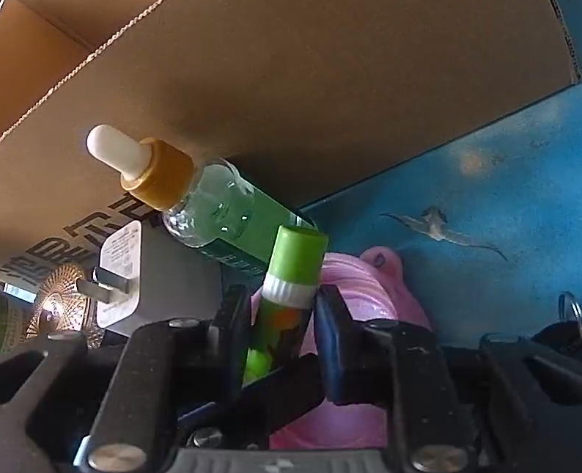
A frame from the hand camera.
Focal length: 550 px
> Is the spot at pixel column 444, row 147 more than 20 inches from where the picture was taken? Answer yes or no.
No.
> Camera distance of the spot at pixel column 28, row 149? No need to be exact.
Around 8 inches.
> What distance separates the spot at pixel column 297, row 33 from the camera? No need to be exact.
Around 6 inches.
